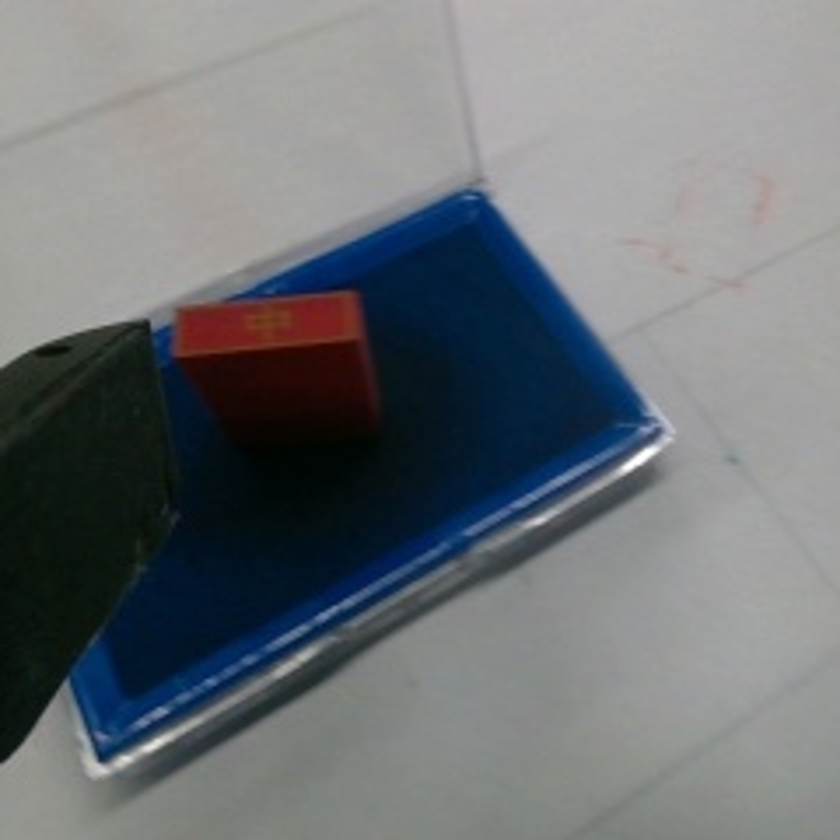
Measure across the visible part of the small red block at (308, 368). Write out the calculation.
Actual span ≈ 3.4 cm
Endpoints: (189, 380), (374, 362)
Span in pixels = √((374 - 189)² + (380 - 362)²) = 186 px
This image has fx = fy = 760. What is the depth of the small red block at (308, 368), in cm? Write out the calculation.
Distance = focal length · actual span / span in pixels = 760 · 3.4 / 186 = 13.9 cm
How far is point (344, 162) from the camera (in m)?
0.23
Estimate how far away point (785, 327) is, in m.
0.21
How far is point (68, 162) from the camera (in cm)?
22.0
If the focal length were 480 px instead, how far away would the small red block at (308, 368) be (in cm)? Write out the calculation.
Distance = focal length · actual span / span in pixels = 480 · 3.4 / 186 = 8.8 cm
